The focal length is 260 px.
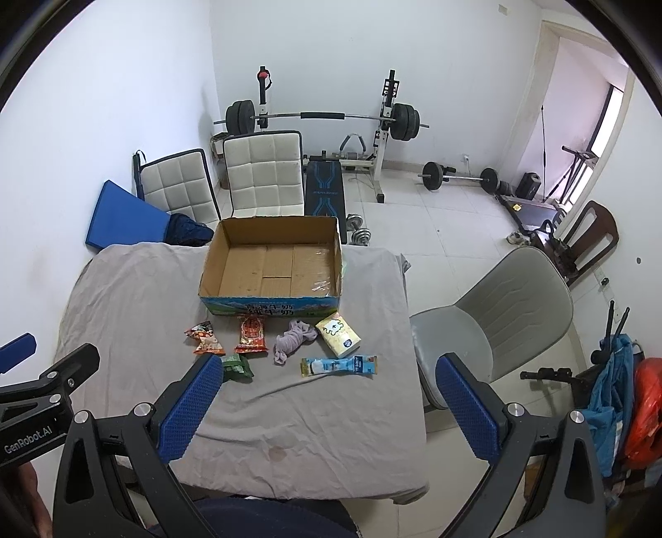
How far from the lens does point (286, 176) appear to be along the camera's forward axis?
122.6 cm

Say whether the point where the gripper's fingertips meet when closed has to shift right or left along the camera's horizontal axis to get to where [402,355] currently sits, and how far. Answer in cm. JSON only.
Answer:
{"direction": "right", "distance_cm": 17.7}

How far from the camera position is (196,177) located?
1.070 meters

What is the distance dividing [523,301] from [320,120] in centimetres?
204.4

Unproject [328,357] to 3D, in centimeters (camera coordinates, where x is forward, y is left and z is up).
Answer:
(57.3, 0.1, -18.1)

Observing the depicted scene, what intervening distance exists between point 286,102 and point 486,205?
2.179 m

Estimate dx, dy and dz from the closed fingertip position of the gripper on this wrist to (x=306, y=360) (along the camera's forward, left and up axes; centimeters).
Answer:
(42.8, 5.2, -14.7)

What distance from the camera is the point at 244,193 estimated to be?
1.262 metres

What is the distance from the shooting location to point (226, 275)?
68.8cm

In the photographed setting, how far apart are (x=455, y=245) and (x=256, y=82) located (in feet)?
7.016

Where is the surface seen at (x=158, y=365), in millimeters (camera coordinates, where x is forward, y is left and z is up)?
(517, 433, -219)

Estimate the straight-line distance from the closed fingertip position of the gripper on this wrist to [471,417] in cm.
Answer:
7.7

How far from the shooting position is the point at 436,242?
1.826m

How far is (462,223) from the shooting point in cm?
199.8

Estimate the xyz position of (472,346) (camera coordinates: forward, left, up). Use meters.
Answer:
(0.895, -0.582, -0.270)

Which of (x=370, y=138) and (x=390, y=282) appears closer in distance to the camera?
(x=390, y=282)

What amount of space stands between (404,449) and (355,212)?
1.772 m

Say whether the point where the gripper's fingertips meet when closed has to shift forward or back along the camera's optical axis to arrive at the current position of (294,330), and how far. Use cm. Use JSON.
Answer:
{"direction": "forward", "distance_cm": 44.3}

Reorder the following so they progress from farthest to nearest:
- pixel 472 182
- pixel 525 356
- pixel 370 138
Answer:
pixel 472 182 > pixel 370 138 > pixel 525 356

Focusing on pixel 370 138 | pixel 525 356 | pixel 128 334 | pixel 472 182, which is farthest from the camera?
pixel 472 182

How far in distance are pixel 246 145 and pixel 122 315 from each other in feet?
3.073

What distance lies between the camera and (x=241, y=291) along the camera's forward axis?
26.01 inches

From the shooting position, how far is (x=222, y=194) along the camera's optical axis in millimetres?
2074

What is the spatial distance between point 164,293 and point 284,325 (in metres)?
0.379

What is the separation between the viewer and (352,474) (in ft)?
1.364

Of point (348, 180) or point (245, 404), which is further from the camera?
point (348, 180)

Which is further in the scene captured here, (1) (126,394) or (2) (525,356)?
(2) (525,356)
